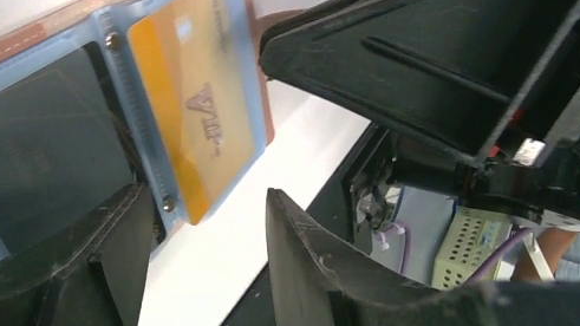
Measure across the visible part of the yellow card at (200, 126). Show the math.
True size: about 8.4 cm
Opposite edges: (173, 1), (217, 200)
Apparent size = sqrt((217 - 173)^2 + (200 - 1)^2) = 204 px
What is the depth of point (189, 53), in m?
0.17
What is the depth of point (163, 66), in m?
0.16
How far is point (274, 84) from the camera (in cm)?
24.4
